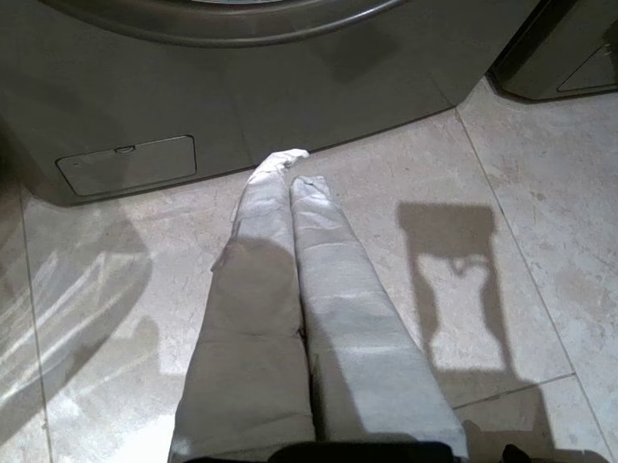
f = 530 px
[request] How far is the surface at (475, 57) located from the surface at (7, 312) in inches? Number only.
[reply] 26.7
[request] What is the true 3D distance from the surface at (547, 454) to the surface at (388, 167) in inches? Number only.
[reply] 15.9
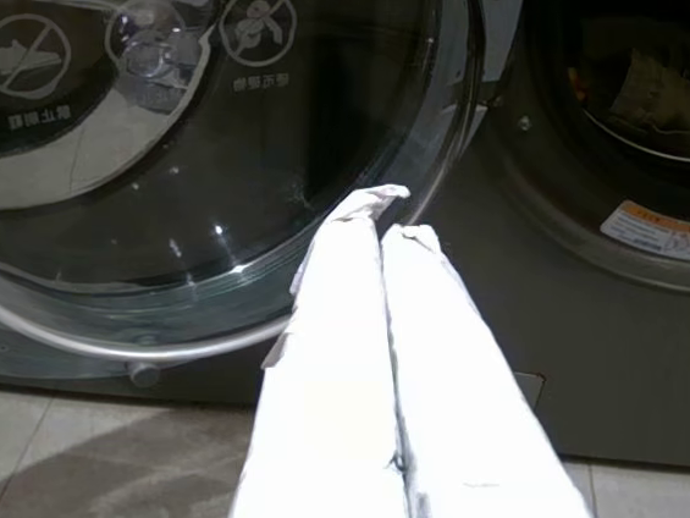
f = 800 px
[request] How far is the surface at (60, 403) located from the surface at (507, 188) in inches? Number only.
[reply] 24.1
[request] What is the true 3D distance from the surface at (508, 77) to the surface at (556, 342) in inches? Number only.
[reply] 11.6
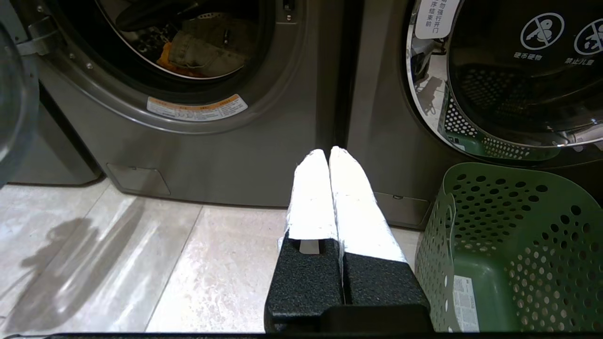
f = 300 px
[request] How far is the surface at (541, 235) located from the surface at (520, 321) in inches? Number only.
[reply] 8.1
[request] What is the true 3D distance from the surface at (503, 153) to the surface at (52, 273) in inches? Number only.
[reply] 43.5
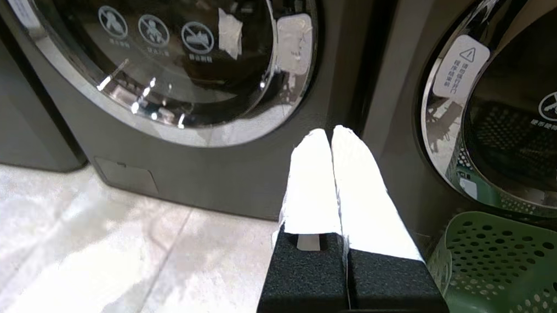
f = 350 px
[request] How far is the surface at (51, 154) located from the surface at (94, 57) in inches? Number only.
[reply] 18.4
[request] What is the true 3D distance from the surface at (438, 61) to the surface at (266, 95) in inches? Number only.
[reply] 11.7
